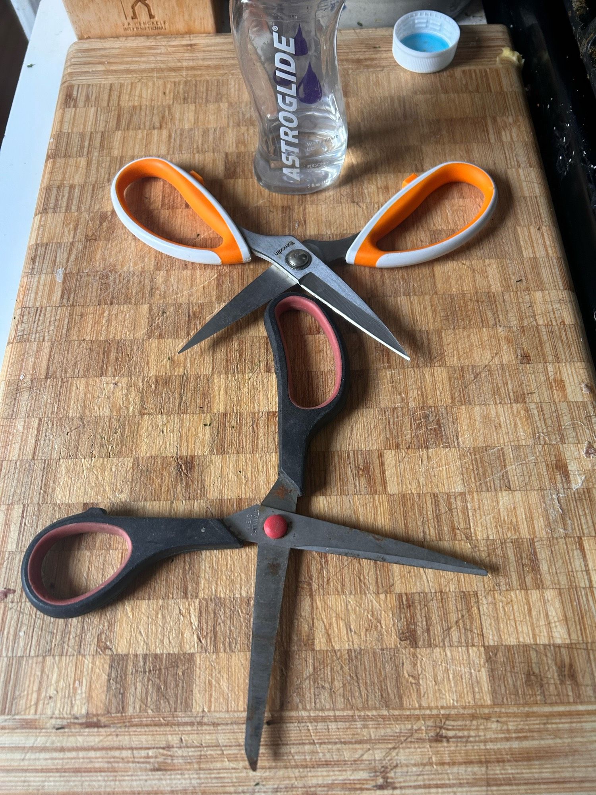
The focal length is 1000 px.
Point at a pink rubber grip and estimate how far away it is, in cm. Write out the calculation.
Position in the image: (328, 334)
Opposite edges: (298, 295), (326, 404)
Span in the image = √((326 - 298)² + (404 - 295)²) = 113 px
Actual span ≈ 6.2 cm
Depth = focal length × actual span / span in the image = 1000 × 6.2 / 113 = 54.9 cm
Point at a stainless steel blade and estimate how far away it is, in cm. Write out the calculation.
Position in the image: (359, 544)
Opposite edges: (259, 522), (486, 571)
Span in the image = √((486 - 259)² + (571 - 522)²) = 232 px
Actual span ≈ 11.4 cm
Depth = focal length × actual span / span in the image = 1000 × 11.4 / 232 = 49.1 cm
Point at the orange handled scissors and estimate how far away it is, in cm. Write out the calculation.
Position in the image: (298, 253)
Opposite edges: (124, 224), (470, 237)
Span in the image = √((470 - 124)² + (237 - 224)²) = 346 px
Actual span ≈ 19.4 cm
Depth = focal length × actual span / span in the image = 1000 × 19.4 / 346 = 56.1 cm
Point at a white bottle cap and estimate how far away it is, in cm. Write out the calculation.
Position in the image: (425, 27)
Opposite edges: (393, 53), (458, 27)
Span in the image = √((458 - 393)² + (53 - 27)²) = 70 px
Actual span ≈ 4.5 cm
Depth = focal length × actual span / span in the image = 1000 × 4.5 / 70 = 64.3 cm
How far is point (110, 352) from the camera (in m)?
0.545
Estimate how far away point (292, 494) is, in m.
0.503
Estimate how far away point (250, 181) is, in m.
0.599
